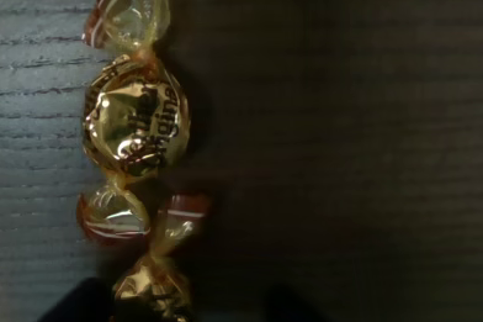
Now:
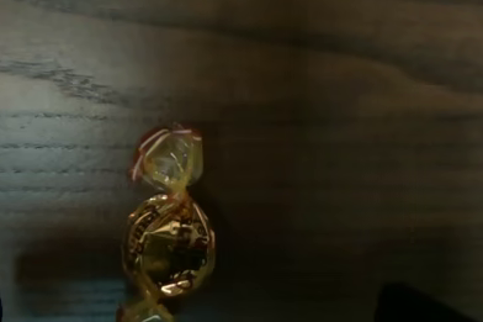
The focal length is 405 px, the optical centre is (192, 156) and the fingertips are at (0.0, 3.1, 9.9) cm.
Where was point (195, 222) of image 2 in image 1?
[162, 83]
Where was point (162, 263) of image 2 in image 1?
[121, 129]
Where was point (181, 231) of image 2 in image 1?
[145, 92]
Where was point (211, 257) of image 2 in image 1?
[183, 126]
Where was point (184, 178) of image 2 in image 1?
[149, 34]
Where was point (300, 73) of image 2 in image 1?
out of view
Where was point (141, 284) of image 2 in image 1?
[102, 165]
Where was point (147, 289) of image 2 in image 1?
[109, 171]
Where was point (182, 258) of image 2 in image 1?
[148, 124]
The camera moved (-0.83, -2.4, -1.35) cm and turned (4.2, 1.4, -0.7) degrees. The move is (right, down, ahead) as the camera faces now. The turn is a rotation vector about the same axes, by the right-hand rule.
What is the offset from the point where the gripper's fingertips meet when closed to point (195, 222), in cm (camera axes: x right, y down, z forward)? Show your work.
Match in image 1: (162, 83)
Lens distortion: small
Corrected for the turn = (162, 83) rotated by (-4.2, -1.4, 0.7) degrees = (153, 113)
Shift in y = 113 − 222 = -109 px
Pixels from centre = 113 − 156 = -43 px
Depth = (focal length × move down − pixels from centre × move ahead) ÷ shift = (405 × (-2.4) − (-43) × (-1.35)) ÷ (-109) = (-972 − 58.05) ÷ (-109) = -1030.05 ÷ (-109) = 9.4 cm
Right of the camera = (x − centre x) × depth ÷ focal length = (195 − 192) × 9.4 ÷ 405 = 0.1 cm
Down from the camera = (y − centre y) × depth ÷ focal length = (222 − 156) × 9.4 ÷ 405 = 1.5 cm
Offset = (right, down, depth) − fingertips = (0.1, 1.5, 9.4) − (0.0, 3.1, 9.9) = (0.1, -1.6, -0.5) cm
Between the fingers? maybe
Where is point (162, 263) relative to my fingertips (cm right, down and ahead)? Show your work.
Match in image 1: (121, 129)
Lens distortion: small
Corrected for the turn = (121, 129) rotated by (-4.2, -1.4, 0.7) degrees = (111, 158)
Shift in y = 158 − 263 = -105 px
Pixels from centre = 158 − 156 = 2 px
Depth = (focal length × move down − pixels from centre × move ahead) ÷ shift = (405 × (-2.4) − 2 × (-1.35)) ÷ (-105) = (-972 − (-2.7)) ÷ (-105) = -969.3 ÷ (-105) = 9.2 cm
Right of the camera = (x − centre x) × depth ÷ focal length = (162 − 192) × 9.2 ÷ 405 = -0.7 cm
Down from the camera = (y − centre y) × depth ÷ focal length = (263 − 156) × 9.2 ÷ 405 = 2.4 cm
Offset = (right, down, depth) − fingertips = (-0.7, 2.4, 9.2) − (0.0, 3.1, 9.9) = (-0.7, -0.7, -0.7) cm
Between the fingers? yes
